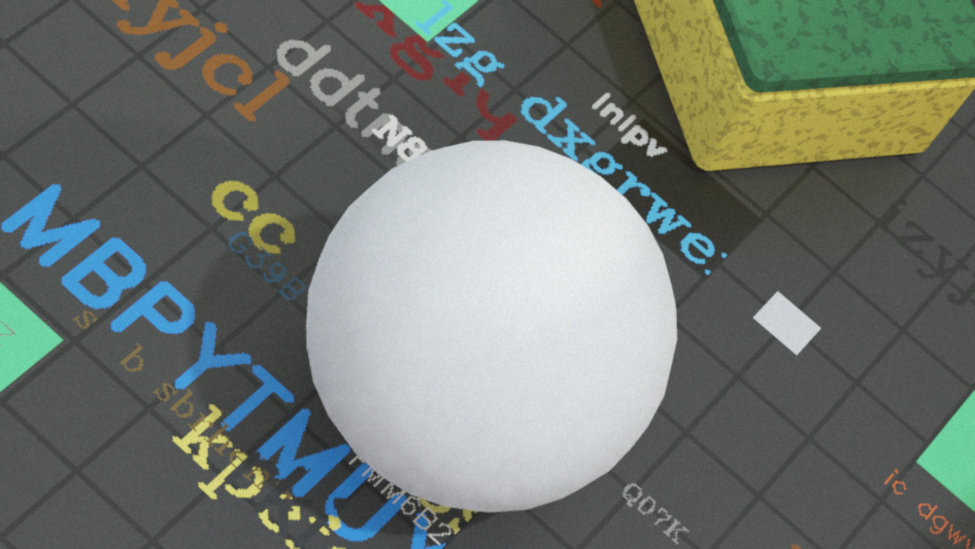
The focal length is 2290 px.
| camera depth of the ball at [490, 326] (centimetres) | 38.0 |
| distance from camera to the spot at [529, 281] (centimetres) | 38.2 |
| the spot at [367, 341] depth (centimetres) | 38.8 |
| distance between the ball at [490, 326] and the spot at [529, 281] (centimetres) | 1.0 |
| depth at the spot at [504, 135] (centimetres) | 48.0 |
